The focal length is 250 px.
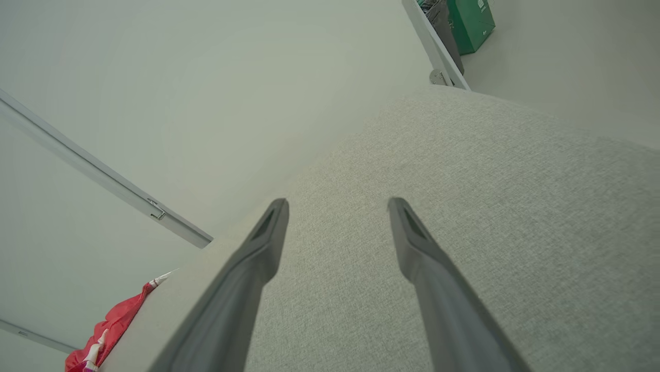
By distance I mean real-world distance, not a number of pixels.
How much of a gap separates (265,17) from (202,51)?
174mm

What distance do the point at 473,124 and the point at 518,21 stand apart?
4.453 ft

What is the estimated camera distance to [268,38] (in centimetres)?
62.6

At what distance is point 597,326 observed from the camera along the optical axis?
0.126 meters

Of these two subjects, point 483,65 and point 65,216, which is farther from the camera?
point 483,65

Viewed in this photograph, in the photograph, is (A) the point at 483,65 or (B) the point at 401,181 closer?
(B) the point at 401,181

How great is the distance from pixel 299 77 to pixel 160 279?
64.2 centimetres

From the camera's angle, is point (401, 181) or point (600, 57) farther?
point (600, 57)

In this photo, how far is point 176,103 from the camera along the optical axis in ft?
2.194

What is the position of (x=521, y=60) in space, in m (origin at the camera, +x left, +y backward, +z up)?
(-0.760, -0.985, 0.490)

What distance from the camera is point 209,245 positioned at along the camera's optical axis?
52.1cm

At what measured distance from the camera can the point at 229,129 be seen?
72.5 centimetres

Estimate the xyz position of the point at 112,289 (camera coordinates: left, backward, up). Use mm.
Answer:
(823, -937, -396)

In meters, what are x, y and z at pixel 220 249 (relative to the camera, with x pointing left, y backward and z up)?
(0.197, -0.459, -0.117)

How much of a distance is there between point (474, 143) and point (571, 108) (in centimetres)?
76.3

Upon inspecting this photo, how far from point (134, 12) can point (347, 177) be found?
63.4 cm

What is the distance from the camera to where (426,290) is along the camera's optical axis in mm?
71

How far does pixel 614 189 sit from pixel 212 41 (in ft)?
2.433

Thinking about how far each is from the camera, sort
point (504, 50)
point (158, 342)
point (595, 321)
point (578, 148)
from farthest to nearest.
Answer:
point (504, 50), point (158, 342), point (578, 148), point (595, 321)

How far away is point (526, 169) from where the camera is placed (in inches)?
8.11

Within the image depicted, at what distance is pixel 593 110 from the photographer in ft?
2.250

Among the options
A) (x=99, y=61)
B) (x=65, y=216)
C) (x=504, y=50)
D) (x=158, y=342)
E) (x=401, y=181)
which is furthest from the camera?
(x=504, y=50)

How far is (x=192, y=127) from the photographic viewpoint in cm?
70.5
